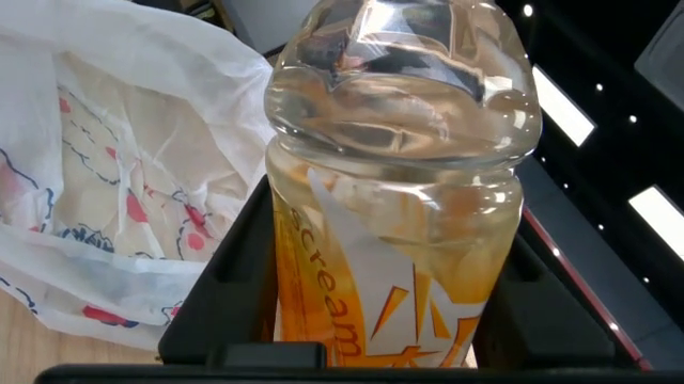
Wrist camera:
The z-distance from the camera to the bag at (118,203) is 27 cm.
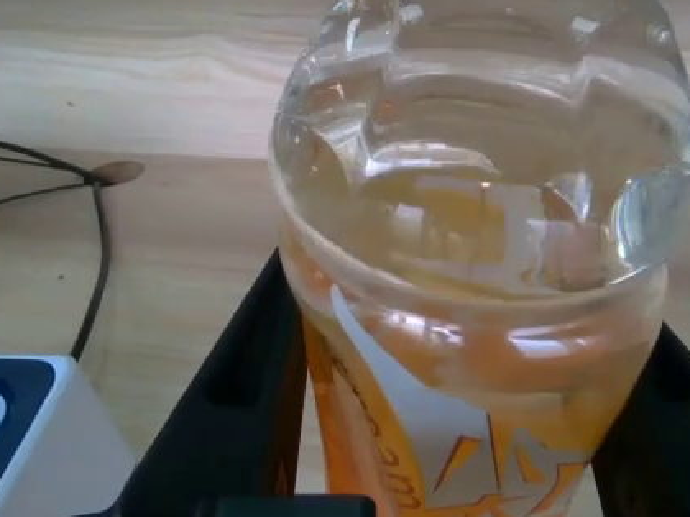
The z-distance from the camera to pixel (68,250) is 40 cm.
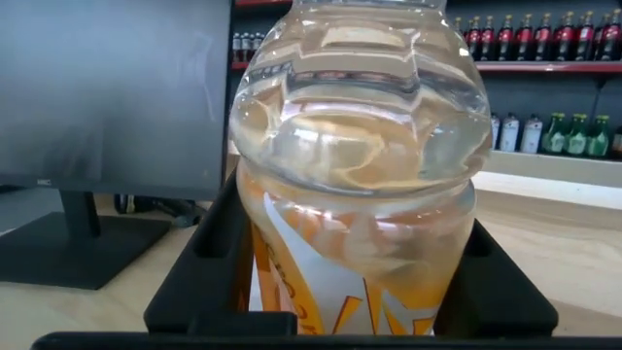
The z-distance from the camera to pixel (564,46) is 135 cm.
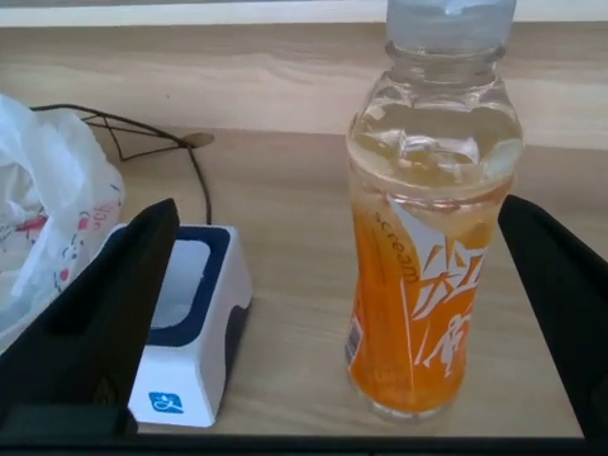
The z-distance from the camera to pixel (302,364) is 29 cm.
